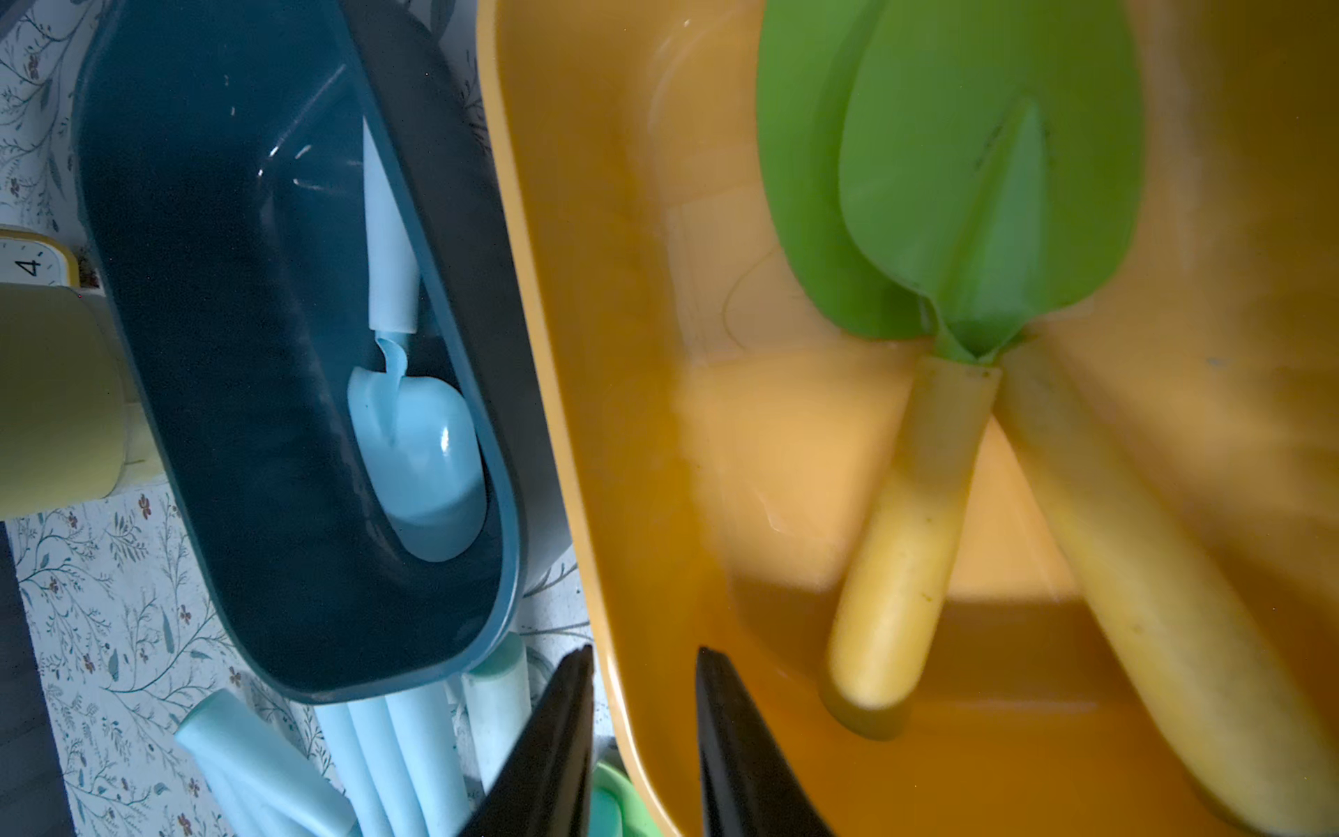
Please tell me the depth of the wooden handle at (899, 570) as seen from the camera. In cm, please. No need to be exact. 12 centimeters.
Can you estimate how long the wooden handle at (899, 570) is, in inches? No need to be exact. 4 inches.
